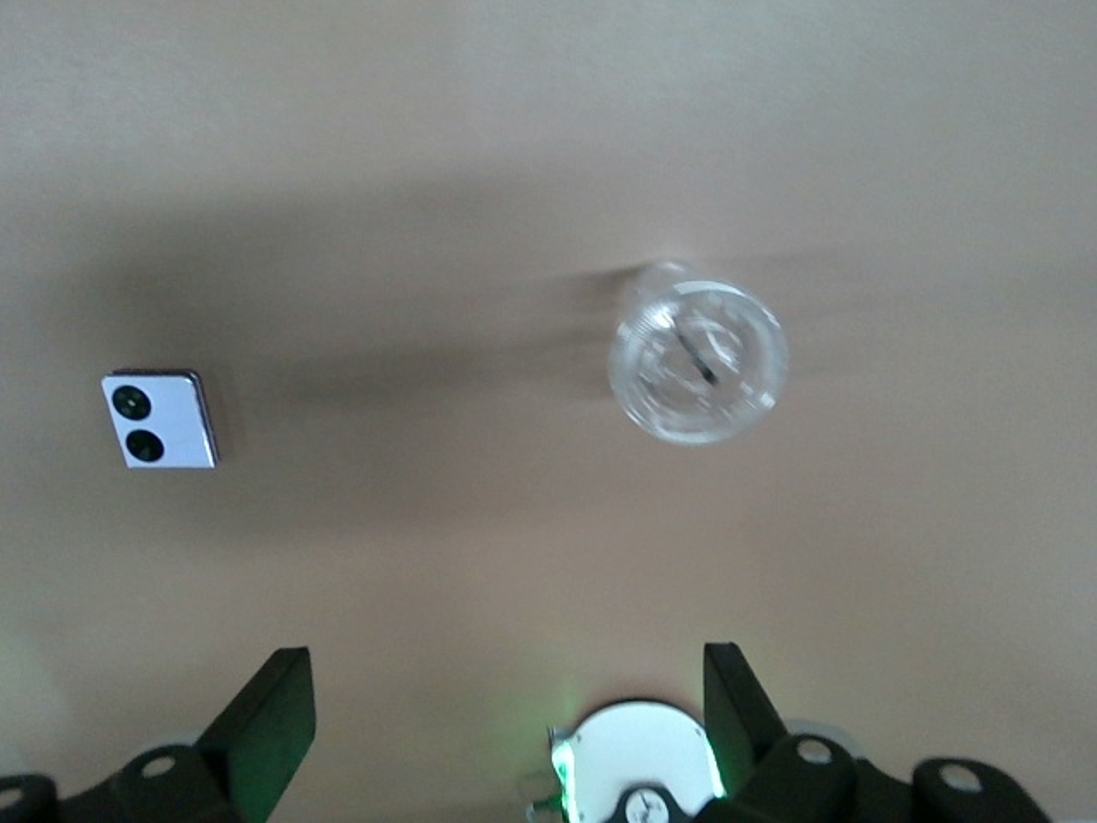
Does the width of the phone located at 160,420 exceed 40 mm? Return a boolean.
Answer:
true
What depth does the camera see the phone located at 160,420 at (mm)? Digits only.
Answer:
536
